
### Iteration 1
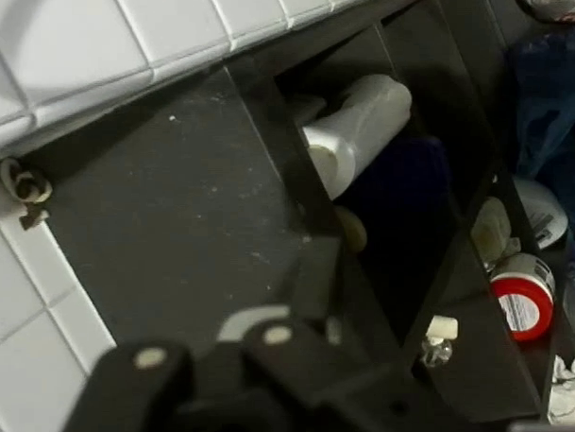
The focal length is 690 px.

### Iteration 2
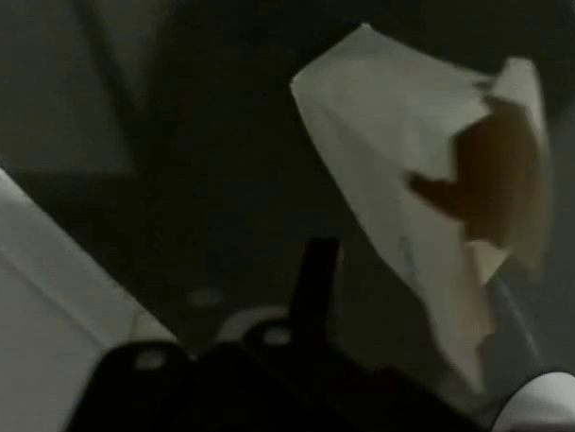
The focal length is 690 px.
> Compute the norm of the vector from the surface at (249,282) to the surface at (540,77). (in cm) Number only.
14.1
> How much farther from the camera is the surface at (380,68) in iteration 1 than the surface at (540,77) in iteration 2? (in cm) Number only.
50.2
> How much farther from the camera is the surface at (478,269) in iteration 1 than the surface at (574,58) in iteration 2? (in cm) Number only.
52.1
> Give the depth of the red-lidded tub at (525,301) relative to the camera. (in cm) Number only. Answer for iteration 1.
94.8
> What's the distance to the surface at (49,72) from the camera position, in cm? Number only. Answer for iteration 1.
29.3
